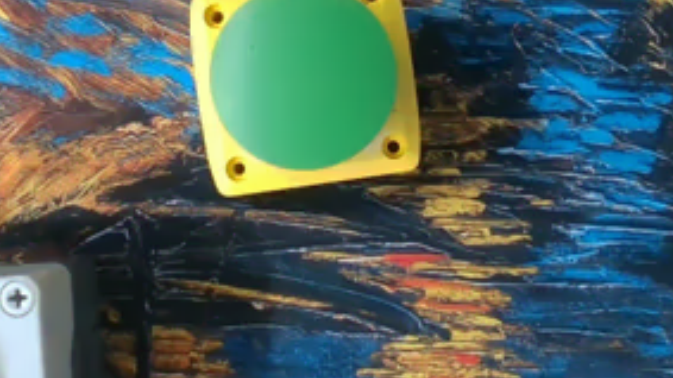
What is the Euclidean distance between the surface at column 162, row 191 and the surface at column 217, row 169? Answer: From the surface at column 162, row 191 to the surface at column 217, row 169 it is 7.0 cm.
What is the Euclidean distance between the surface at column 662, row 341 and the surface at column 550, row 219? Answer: From the surface at column 662, row 341 to the surface at column 550, row 219 it is 6.5 cm.
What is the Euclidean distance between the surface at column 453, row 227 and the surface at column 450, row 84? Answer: From the surface at column 453, row 227 to the surface at column 450, row 84 it is 5.7 cm.
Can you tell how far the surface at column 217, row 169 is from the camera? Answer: The range from the camera to the surface at column 217, row 169 is 36.3 cm.
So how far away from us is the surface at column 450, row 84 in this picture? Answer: The surface at column 450, row 84 lies at roughly 42.5 cm from the camera.
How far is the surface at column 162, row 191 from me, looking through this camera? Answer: Along the camera's viewing axis, the surface at column 162, row 191 is 42.7 cm out.
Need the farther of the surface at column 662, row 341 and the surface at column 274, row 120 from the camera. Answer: Checking the surface at column 662, row 341 against the surface at column 274, row 120, the farther from the camera turns out to be the surface at column 662, row 341.
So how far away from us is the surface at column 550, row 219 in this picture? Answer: The range from the camera to the surface at column 550, row 219 is 42.4 cm.
